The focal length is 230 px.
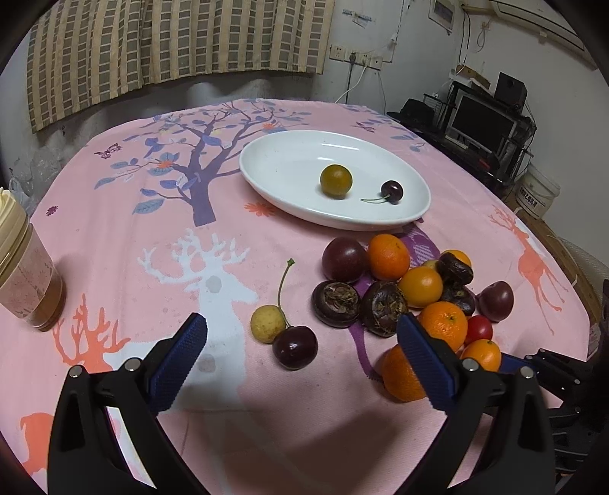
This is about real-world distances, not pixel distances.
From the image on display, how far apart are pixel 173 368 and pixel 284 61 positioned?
1044 mm

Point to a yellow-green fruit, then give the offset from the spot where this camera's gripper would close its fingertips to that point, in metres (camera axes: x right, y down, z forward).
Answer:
[335,179], offset (0.039, -0.115, 0.124)

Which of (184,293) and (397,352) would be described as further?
(184,293)

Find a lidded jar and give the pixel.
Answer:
(27, 274)

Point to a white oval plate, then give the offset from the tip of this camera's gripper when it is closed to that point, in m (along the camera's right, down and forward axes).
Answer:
(277, 167), offset (-0.033, -0.152, 0.185)

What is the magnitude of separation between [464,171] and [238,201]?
1.650ft

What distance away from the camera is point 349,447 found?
0.106 meters

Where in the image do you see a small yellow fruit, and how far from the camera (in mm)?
(267, 324), 146 mm

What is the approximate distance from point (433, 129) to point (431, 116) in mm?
87

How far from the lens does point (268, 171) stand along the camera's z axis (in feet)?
0.986

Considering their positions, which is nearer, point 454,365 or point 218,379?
point 454,365

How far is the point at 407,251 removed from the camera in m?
0.195

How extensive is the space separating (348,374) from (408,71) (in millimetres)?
1609

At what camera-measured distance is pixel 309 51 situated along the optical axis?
74.5 centimetres

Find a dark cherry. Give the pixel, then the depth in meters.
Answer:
[392,191], 0.277 meters

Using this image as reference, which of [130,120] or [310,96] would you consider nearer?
[130,120]

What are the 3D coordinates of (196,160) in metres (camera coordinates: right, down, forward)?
(-0.162, -0.138, 0.315)

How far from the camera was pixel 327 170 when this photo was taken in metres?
0.257

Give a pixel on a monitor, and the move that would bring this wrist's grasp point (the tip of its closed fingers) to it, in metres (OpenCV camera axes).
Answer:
[479,122], offset (1.117, -0.841, 0.844)

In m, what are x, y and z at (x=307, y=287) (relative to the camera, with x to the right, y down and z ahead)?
(0.005, 0.030, 0.191)

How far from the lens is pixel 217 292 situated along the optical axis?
0.176m

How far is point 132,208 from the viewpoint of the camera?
229 millimetres

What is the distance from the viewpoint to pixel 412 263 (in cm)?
22.6
